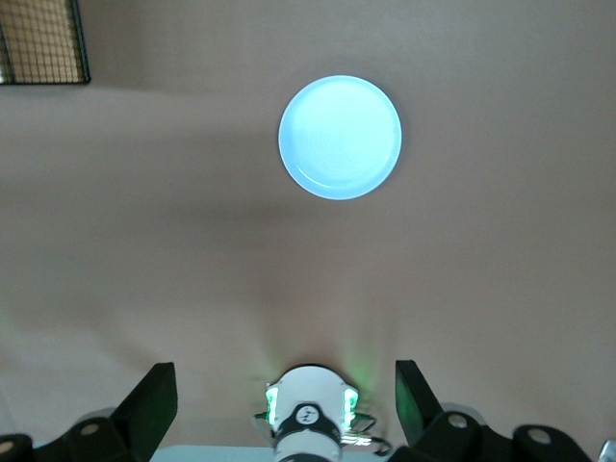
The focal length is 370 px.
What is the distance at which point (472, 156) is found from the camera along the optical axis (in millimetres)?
575

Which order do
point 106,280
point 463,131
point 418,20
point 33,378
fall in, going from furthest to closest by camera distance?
point 33,378 → point 106,280 → point 463,131 → point 418,20

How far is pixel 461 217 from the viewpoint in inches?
24.18

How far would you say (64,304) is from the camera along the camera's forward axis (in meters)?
0.735

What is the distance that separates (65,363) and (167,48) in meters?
0.686

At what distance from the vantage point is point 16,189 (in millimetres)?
643

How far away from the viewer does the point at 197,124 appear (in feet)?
1.910

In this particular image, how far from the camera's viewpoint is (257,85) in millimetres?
554

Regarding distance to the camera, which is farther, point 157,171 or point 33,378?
point 33,378

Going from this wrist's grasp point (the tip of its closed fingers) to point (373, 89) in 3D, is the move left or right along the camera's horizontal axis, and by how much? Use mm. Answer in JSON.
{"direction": "right", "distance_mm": 103}

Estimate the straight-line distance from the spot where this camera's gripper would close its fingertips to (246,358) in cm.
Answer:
63.9

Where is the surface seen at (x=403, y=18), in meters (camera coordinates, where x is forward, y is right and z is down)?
(0.509, 0.129, -0.294)

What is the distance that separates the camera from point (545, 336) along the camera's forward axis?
69.4cm

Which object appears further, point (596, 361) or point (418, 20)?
point (596, 361)

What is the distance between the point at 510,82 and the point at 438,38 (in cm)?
12.3

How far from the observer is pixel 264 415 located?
30.18 inches

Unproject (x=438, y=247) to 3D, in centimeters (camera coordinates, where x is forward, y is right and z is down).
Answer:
(63.8, 21.9, 2.6)

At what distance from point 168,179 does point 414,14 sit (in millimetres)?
447

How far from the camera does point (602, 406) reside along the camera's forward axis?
2.465 ft

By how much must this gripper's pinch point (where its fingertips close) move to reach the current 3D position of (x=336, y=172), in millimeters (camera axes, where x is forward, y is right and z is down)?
(432, 52, -155)

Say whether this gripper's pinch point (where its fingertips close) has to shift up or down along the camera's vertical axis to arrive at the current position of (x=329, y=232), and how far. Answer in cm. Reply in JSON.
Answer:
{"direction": "up", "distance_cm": 6.0}

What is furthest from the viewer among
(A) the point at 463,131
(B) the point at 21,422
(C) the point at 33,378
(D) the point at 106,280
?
(B) the point at 21,422

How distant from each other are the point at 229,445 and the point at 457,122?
32.98 inches

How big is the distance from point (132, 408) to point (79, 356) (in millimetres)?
828

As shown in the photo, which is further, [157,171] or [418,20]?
[157,171]

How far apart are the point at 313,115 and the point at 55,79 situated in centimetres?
35.5

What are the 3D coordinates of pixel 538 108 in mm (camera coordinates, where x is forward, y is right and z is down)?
(541, 334, -182)
